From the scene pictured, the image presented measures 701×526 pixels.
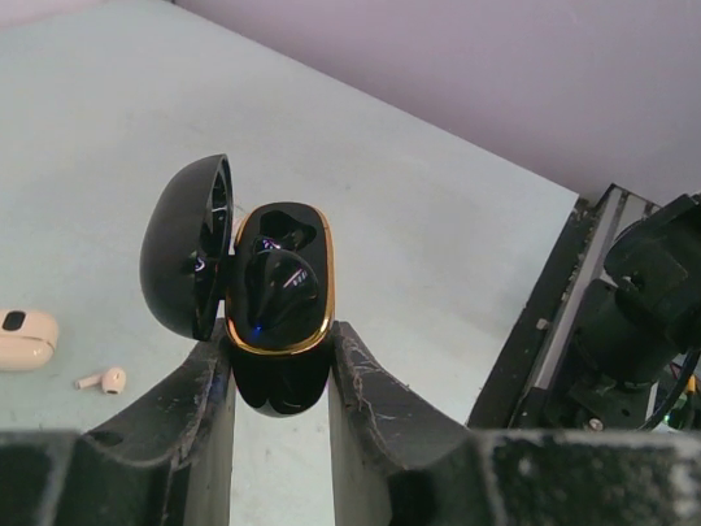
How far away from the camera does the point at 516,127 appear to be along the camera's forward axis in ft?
2.415

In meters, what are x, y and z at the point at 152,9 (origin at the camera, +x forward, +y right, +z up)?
(0.801, -0.294, 0.376)

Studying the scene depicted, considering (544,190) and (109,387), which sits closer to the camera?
(109,387)

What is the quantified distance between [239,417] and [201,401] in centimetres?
29.6

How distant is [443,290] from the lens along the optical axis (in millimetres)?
512

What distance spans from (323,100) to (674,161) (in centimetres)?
41.8

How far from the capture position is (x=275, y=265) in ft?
0.377

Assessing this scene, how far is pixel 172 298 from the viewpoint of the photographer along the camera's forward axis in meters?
0.099

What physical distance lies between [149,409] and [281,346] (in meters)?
0.030

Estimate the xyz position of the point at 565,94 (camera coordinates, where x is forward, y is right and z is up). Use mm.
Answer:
(690, 254, 201)

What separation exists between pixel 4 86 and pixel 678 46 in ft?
2.368

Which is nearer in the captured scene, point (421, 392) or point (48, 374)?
point (48, 374)

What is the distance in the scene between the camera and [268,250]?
0.121 meters

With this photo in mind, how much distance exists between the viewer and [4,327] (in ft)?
1.125

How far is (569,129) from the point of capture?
0.708 meters

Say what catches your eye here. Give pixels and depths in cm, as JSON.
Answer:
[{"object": "open black charging case", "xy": [278, 278], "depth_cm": 11.3}, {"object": "white earbud", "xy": [110, 378], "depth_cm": 35.1}]

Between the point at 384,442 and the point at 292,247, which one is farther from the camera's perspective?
the point at 292,247

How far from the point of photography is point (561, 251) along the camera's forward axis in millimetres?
607
